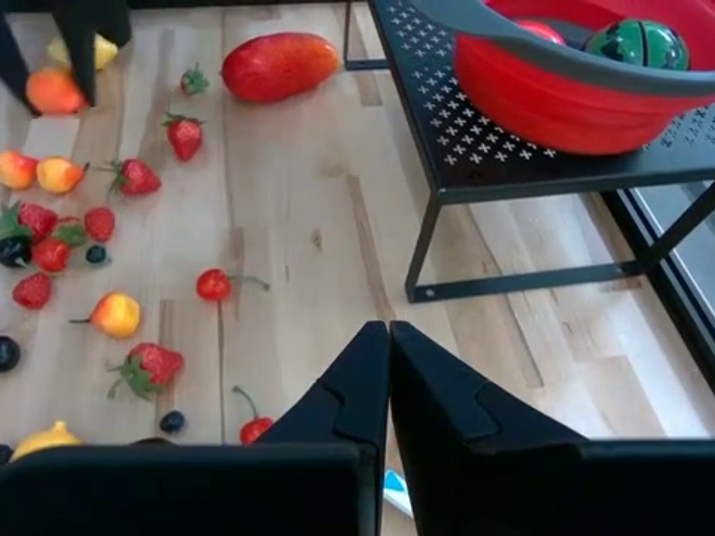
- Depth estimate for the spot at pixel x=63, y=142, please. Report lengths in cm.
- About 45 centimeters.
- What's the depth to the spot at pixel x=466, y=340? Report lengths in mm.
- Roughly 370 millimeters from the viewpoint.
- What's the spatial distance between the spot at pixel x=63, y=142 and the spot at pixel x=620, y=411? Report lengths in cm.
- About 53 centimeters, straight-line.
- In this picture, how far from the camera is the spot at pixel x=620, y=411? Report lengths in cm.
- Approximately 35 centimeters.
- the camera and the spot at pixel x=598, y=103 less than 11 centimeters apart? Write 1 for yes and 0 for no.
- 0
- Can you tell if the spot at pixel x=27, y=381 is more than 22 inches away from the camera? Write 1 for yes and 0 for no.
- 0
